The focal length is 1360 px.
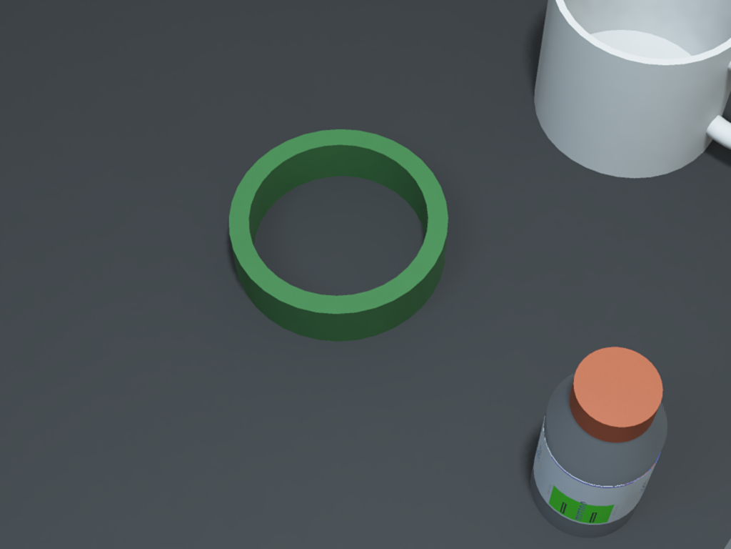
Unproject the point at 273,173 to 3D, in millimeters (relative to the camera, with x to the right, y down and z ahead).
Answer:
(-40, -44, 590)

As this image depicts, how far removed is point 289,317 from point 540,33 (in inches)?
7.85

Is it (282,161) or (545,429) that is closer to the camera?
(545,429)

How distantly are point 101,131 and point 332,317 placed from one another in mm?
157

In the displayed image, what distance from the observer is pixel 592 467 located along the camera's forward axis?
471 millimetres

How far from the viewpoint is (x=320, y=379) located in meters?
0.56

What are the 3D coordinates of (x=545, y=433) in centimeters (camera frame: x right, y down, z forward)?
(6.5, 5.7, 48.8)

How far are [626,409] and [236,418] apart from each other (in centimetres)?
17.2

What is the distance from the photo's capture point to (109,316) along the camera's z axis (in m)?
0.58

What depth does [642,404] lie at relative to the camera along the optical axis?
456 millimetres

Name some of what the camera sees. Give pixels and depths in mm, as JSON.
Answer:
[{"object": "bottle", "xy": [599, 443], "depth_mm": 465}]

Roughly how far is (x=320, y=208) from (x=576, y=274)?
117mm

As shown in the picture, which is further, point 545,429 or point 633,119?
point 633,119

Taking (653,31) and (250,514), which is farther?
(653,31)

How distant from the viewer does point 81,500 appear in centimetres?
53.7

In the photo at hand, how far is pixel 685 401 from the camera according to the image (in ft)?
1.82

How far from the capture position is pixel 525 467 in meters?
0.54

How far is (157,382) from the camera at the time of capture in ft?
1.85
